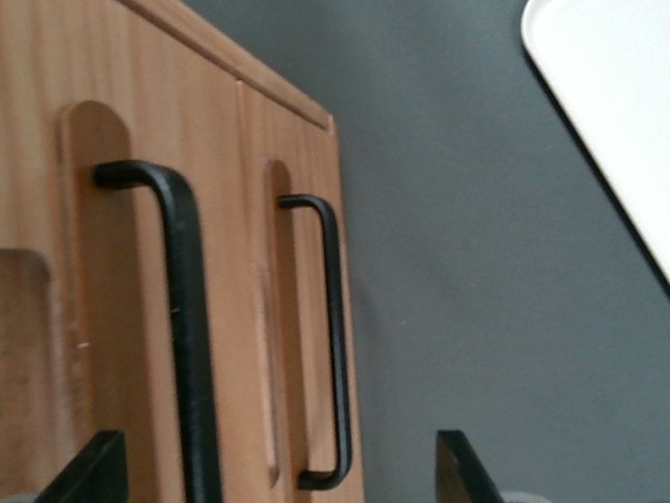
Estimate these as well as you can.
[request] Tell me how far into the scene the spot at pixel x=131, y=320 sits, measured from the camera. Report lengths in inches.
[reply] 7 in
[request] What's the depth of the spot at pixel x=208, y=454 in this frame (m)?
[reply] 0.17 m
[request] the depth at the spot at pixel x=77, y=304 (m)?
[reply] 0.15 m
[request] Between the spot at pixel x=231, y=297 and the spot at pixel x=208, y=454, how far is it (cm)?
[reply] 9 cm
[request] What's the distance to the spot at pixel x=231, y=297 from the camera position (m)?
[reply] 0.24 m
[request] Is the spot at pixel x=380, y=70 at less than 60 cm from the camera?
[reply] Yes
